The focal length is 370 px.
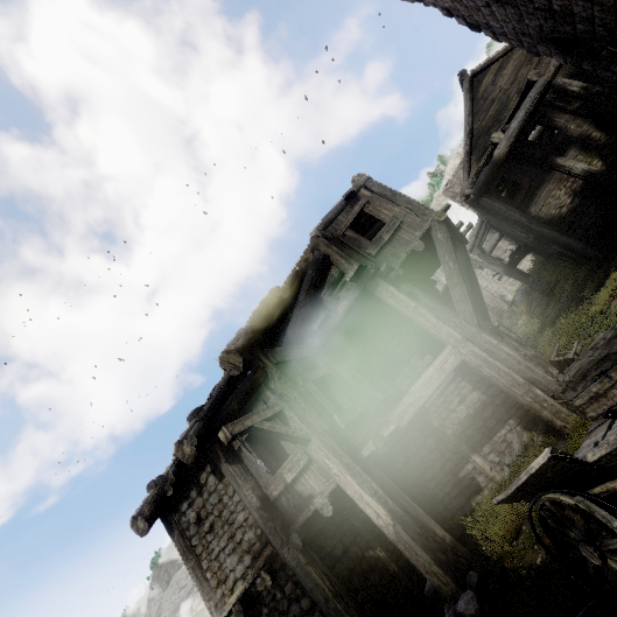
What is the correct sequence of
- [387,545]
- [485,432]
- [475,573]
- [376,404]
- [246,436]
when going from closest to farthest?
[475,573]
[246,436]
[376,404]
[485,432]
[387,545]

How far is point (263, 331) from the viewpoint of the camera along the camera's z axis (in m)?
9.27

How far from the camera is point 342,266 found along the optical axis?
31.9ft

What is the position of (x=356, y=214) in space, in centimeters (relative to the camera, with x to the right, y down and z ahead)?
(149, -299, 1193)

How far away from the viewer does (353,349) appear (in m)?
11.8

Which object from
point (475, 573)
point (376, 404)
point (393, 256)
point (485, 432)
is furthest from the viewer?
point (393, 256)

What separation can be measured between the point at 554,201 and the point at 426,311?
11.5 metres

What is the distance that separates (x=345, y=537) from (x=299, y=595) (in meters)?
1.57

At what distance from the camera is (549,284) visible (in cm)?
2103

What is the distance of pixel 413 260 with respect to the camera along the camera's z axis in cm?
1214

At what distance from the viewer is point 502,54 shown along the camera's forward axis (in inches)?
659

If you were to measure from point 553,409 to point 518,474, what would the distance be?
1.86m

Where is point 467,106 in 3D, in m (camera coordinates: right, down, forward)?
(7.20, -9.20, 17.51)

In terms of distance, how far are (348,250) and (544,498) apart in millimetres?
8902

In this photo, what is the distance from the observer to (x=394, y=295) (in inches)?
356

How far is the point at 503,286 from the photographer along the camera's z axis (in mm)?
39925

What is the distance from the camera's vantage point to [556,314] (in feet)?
55.4

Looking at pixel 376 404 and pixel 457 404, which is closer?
pixel 376 404

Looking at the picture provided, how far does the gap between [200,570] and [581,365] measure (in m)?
8.64

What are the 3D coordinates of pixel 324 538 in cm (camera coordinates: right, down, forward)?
(33, 480, 779)

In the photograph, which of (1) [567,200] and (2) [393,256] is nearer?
(2) [393,256]

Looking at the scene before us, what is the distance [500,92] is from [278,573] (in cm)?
1988

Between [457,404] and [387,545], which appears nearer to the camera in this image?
[457,404]
